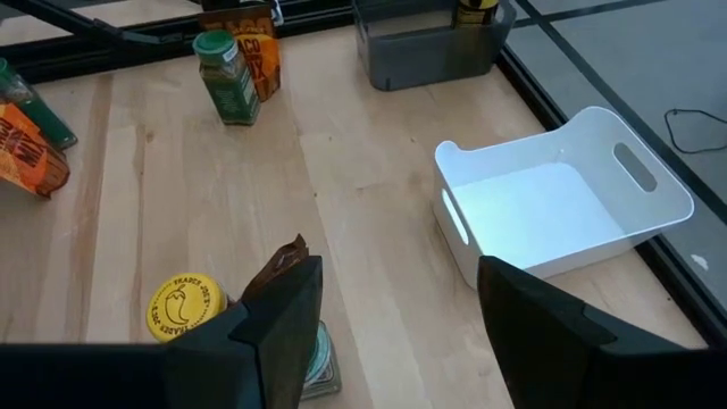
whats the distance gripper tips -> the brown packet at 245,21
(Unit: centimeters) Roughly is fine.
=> That's about 40 cm.
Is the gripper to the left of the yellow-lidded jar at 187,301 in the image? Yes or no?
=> No.
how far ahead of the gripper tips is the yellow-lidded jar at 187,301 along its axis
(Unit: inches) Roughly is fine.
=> The yellow-lidded jar at 187,301 is 4 in ahead.
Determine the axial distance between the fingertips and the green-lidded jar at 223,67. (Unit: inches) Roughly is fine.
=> Approx. 13 in.
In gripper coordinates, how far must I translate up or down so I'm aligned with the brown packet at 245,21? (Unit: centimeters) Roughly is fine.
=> The up/down move of the end effector in its own frame that lines it up with the brown packet at 245,21 is 11 cm up.
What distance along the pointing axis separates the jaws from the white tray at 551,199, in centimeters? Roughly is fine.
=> 28 cm more.
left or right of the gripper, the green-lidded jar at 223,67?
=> Left, as far as I can tell.
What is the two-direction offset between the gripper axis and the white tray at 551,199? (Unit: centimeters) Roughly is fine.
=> The in-plane displacement from the gripper axis to the white tray at 551,199 amounts to 19 cm to the right and 8 cm down.
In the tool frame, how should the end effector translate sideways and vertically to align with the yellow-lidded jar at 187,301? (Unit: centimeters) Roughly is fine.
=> Move the gripper 13 cm to the left and 9 cm down.
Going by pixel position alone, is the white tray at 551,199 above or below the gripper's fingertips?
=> The white tray at 551,199 appears above the gripper's fingertips in the image.
